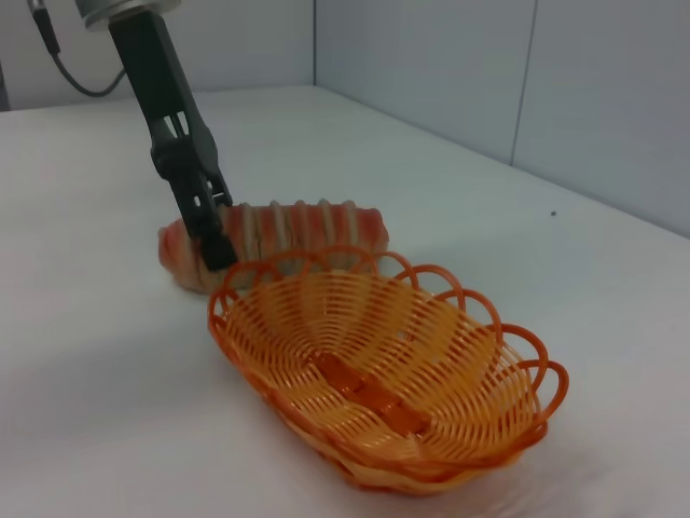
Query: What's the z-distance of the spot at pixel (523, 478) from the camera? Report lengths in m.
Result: 0.281 metres
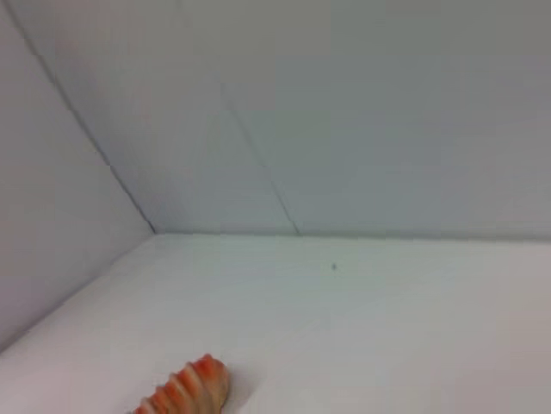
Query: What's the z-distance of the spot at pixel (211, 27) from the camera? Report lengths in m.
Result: 0.598 metres
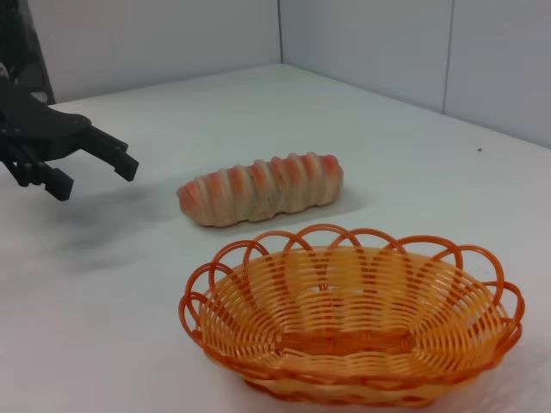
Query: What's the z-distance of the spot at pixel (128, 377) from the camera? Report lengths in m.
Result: 0.301 metres
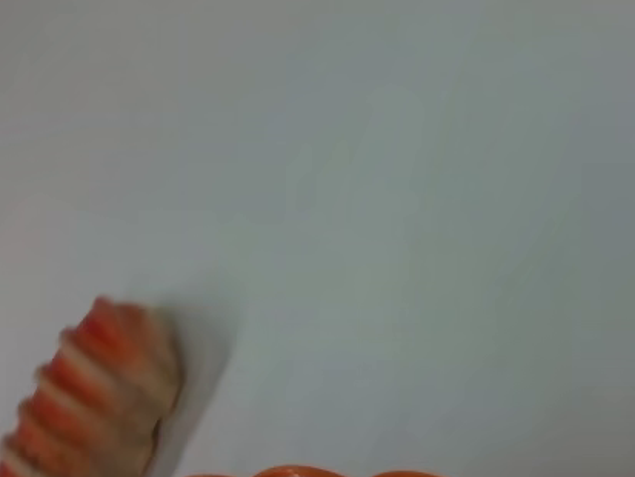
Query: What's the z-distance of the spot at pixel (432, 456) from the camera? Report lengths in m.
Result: 0.297 metres
